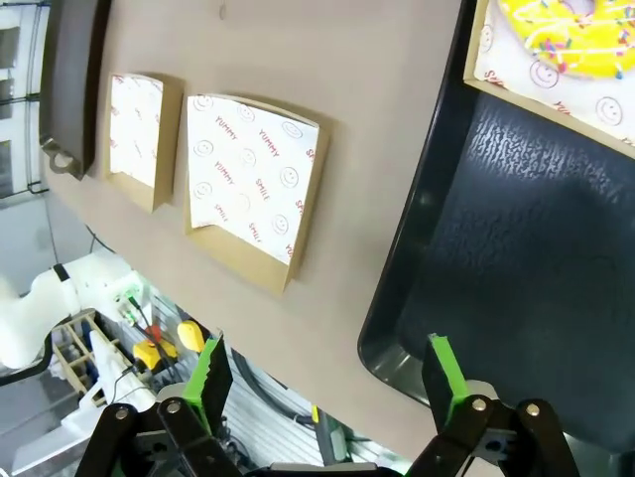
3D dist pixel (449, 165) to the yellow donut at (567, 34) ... 10.9 centimeters
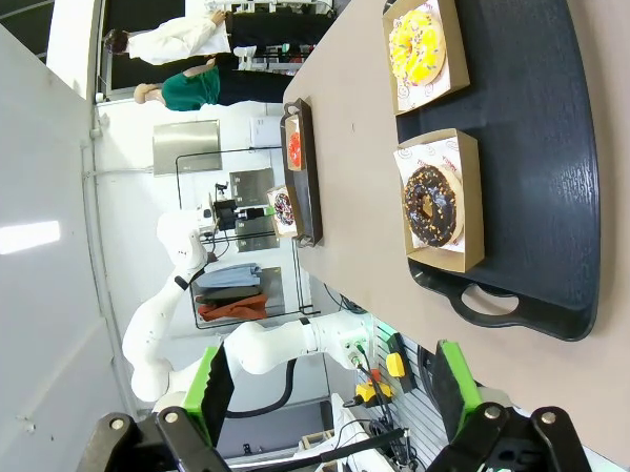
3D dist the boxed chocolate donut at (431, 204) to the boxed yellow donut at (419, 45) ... 17.9 centimeters
